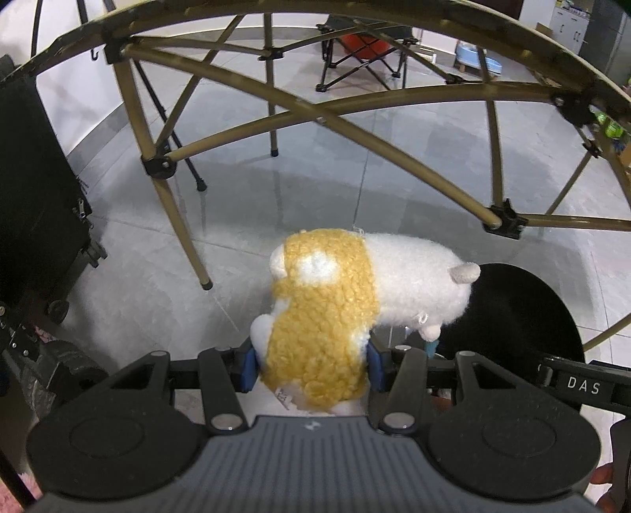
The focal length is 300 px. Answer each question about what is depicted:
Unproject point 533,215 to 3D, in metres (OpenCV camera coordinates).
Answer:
(0.232, -0.052, 0.246)

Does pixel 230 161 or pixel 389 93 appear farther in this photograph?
pixel 230 161

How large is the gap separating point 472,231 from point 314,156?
0.455m

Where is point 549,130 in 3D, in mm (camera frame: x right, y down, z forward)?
(1249, -713, 1068)

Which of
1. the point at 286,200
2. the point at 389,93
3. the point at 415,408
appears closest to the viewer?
the point at 415,408

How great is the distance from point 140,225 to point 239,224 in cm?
26.1

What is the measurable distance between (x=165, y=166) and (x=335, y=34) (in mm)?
432

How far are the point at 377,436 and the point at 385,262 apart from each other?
3.85 inches

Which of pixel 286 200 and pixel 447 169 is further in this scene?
pixel 447 169

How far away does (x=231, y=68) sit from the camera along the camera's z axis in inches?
45.65

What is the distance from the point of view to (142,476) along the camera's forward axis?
0.120 ft

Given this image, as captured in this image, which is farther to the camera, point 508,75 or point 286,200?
point 508,75

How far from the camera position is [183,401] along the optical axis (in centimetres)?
42.9

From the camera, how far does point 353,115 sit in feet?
2.953

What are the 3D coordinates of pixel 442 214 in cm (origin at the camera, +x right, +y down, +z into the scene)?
(31.5, -12.2, 66.8)

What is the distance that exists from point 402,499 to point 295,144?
0.852m

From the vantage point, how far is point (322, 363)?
0.109 meters

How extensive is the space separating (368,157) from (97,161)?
3.001ft

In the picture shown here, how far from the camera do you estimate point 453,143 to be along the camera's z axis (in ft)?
2.792

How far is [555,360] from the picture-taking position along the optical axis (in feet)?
0.417

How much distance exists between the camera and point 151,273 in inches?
22.04

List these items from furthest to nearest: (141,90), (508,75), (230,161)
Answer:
(508,75) > (141,90) > (230,161)

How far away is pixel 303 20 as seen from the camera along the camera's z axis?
51.41 inches
